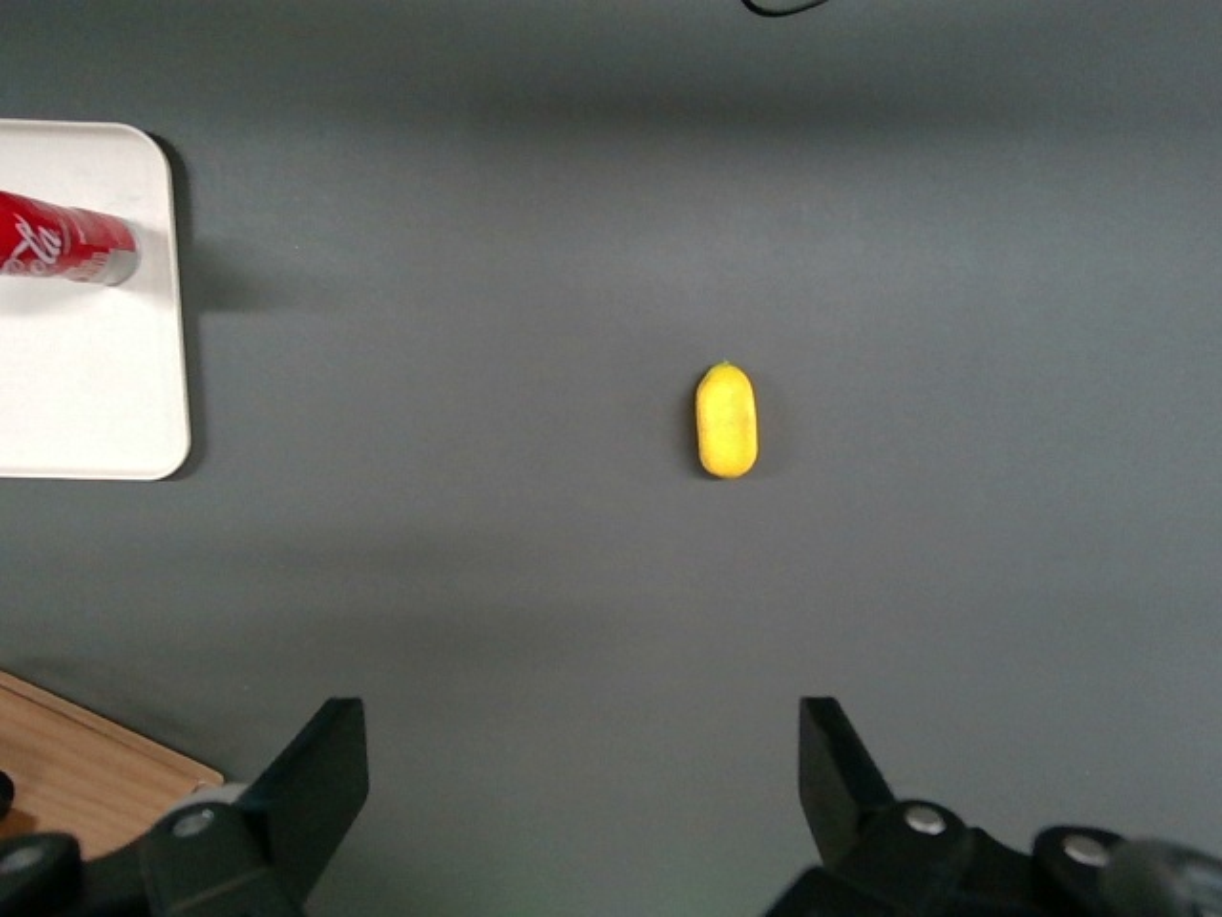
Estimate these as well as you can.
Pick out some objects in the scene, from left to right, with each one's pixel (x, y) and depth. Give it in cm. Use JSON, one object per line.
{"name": "red soda can", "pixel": [37, 237], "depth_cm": 45.5}
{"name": "wooden board", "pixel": [73, 770], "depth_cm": 57.2}
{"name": "white tray", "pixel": [92, 377], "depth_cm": 57.0}

